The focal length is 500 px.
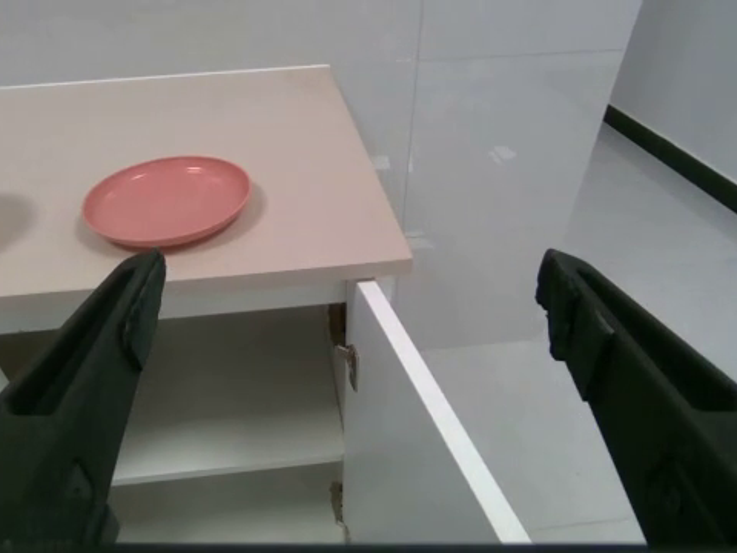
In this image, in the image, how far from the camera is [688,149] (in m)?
1.987

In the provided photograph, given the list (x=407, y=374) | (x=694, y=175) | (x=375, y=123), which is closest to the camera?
(x=407, y=374)

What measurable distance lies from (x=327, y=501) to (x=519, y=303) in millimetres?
835

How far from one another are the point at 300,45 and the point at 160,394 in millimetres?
636

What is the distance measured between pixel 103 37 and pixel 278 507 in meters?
0.867

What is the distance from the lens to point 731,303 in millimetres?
1517

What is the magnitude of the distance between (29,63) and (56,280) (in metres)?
0.616

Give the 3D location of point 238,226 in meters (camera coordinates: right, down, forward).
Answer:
(-0.127, -0.048, 0.482)

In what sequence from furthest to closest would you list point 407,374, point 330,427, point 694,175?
1. point 694,175
2. point 330,427
3. point 407,374

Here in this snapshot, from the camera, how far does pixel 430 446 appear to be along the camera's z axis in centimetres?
36.3

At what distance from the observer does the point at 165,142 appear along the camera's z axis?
24.84 inches

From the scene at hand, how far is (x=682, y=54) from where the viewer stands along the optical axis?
1.938 m

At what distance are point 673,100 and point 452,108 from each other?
4.719 ft

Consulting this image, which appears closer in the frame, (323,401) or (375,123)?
(323,401)

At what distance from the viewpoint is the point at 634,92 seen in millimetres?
2194

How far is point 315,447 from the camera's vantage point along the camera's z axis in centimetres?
69.3

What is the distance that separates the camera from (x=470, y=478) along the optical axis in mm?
320

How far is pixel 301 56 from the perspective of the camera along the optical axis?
0.890 meters

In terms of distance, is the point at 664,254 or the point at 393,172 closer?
the point at 393,172

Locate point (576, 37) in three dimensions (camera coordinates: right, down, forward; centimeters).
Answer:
(38.3, -44.4, 96.8)

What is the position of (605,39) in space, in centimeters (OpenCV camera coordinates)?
(44.1, -44.5, 98.2)

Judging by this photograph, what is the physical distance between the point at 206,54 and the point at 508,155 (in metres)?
0.662

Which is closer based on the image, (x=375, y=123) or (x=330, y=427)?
(x=330, y=427)
